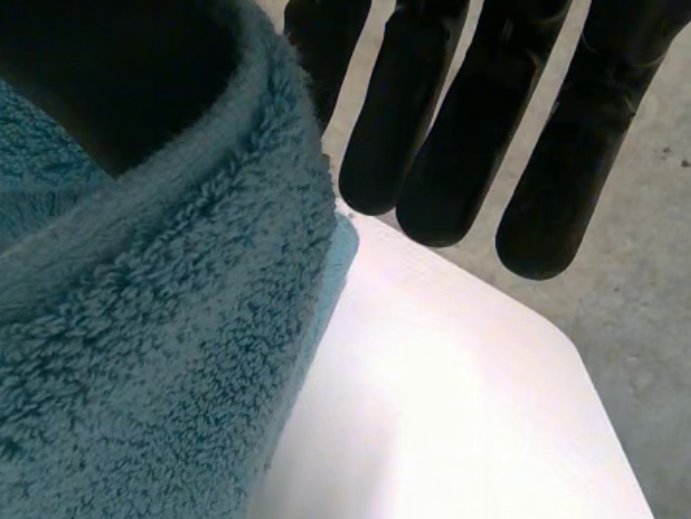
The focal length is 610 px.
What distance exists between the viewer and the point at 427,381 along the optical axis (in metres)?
0.372

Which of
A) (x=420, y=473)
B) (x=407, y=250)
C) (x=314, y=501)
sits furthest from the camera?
(x=407, y=250)

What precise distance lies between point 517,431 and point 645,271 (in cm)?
34.6

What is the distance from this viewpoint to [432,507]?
270mm

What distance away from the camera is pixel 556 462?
0.375m

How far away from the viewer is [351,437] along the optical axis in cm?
28.3

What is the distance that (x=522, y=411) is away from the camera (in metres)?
0.411

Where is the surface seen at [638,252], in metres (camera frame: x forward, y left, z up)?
(0.636, -0.306, 0.007)

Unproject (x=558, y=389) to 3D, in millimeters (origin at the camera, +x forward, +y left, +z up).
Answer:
(487, -170, -104)

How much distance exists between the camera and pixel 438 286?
556 mm

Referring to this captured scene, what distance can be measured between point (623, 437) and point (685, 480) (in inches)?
3.65

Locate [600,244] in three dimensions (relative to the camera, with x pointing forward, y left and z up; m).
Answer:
(0.640, -0.267, 0.015)

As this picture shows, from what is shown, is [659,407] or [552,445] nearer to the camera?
[552,445]

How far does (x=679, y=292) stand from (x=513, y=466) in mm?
406

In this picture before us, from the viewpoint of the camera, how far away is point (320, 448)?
265 millimetres

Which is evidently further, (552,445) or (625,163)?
(625,163)

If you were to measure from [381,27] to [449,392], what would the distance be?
0.391 meters

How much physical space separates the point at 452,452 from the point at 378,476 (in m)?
0.064

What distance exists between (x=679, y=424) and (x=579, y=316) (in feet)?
0.576

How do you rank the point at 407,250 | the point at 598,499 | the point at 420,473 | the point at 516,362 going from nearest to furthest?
1. the point at 420,473
2. the point at 598,499
3. the point at 516,362
4. the point at 407,250

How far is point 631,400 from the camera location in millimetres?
685

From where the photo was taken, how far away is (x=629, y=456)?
705mm
